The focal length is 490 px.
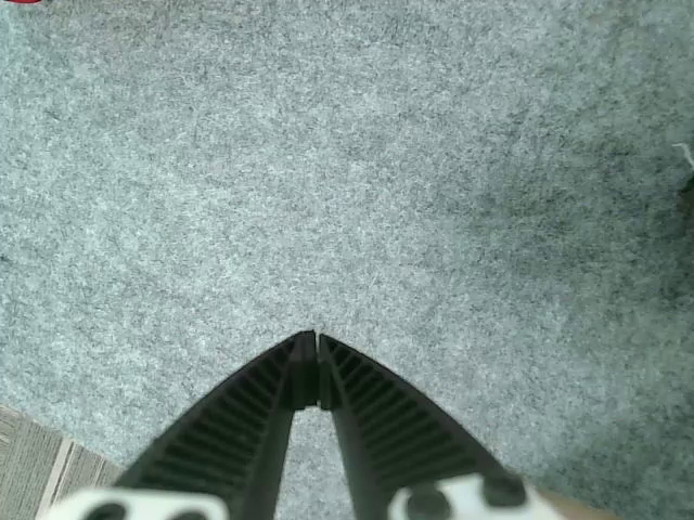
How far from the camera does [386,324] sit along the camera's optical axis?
0.230 meters

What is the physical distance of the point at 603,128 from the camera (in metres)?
0.207

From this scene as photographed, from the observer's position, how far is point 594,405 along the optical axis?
0.218 meters

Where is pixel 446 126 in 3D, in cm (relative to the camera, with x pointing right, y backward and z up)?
(4.5, -21.6, 6.0)

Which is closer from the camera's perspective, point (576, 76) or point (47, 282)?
point (576, 76)

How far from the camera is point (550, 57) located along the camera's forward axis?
0.207m

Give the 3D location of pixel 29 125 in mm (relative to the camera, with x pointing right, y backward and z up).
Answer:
(-160, -250, 69)

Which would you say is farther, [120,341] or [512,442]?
[120,341]

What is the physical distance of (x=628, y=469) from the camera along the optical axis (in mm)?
219

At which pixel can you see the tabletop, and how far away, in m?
[358, 163], 0.224 m

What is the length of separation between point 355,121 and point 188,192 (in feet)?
0.289

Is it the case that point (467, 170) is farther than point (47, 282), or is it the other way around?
point (47, 282)

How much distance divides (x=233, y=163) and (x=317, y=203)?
0.045 metres

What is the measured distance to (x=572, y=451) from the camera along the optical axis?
0.221 metres

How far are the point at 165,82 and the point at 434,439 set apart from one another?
0.214 m

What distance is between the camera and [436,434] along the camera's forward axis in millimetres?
90

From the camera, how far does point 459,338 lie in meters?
0.225

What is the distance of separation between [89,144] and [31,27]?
0.065 metres
